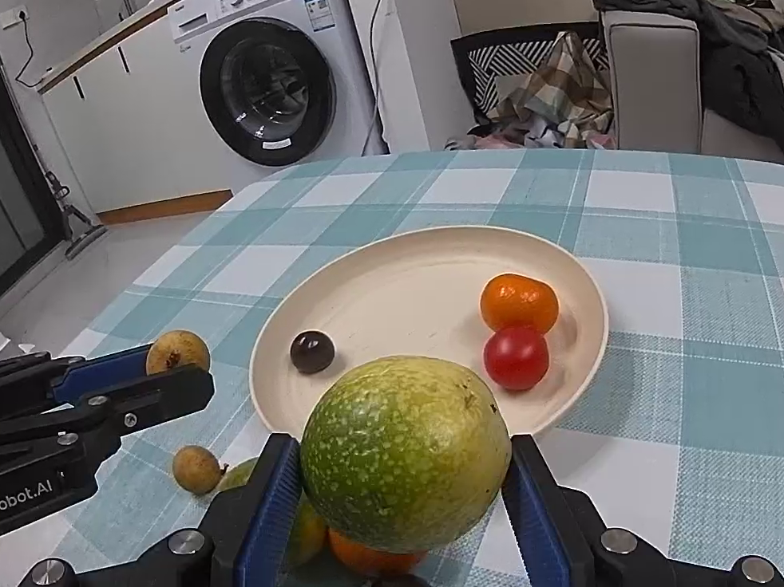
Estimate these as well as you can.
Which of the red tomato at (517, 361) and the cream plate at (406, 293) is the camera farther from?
cream plate
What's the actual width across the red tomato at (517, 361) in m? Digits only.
0.032
